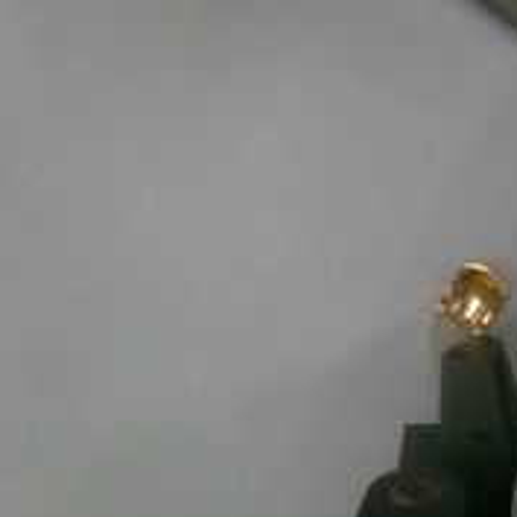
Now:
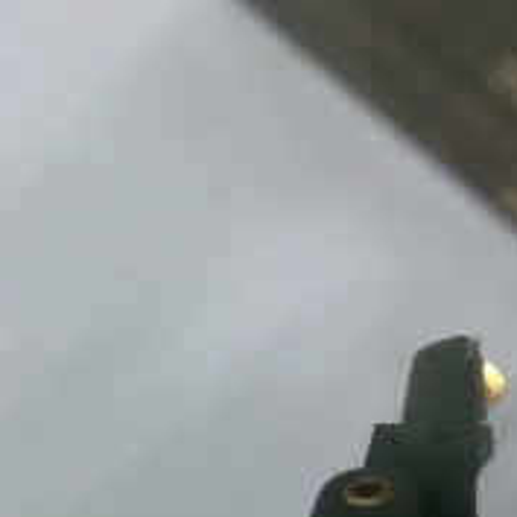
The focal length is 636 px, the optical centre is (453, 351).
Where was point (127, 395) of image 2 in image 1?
[22, 369]
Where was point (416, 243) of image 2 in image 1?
[362, 80]
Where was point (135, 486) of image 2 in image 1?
[70, 478]
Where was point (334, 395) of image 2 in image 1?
[287, 329]
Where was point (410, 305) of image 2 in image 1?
[368, 182]
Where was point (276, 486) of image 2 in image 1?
[238, 455]
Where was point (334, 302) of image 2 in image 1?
[260, 195]
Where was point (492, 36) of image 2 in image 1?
out of view
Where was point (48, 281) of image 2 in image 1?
out of view
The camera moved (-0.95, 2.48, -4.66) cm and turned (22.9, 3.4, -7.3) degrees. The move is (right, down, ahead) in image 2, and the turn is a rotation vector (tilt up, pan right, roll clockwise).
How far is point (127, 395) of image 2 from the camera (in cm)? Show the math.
Same point in image 1: (22, 369)
Lens distortion: small
With the camera's turn undone = (22, 369) rotated by (-22.9, -3.4, 7.3) degrees = (-90, 579)
Shift in x = -90 - 127 = -217 px
Pixels from centre = -90 - 453 = -543 px
Depth = (focal length * move right - pixels from centre * move ahead) / shift = (636 * (-0.95) - (-543) * (-4.66)) / (-217) = (-604.2 - 2530.38) / (-217) = -3134.58 / (-217) = 14.4 cm
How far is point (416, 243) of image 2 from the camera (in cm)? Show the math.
Same point in image 1: (362, 80)
Lens distortion: small
With the camera's turn undone = (362, 80) rotated by (-22.9, -3.4, 7.3) degrees = (349, 337)
Shift in y = 337 - 243 = 94 px
Pixels from centre = 337 - 351 = -14 px
Depth = (focal length * move down - pixels from centre * move ahead) / shift = (636 * 2.48 - (-14) * (-4.66)) / 94 = (1577.28 - 65.24) / 94 = 1512.04 / 94 = 16.1 cm
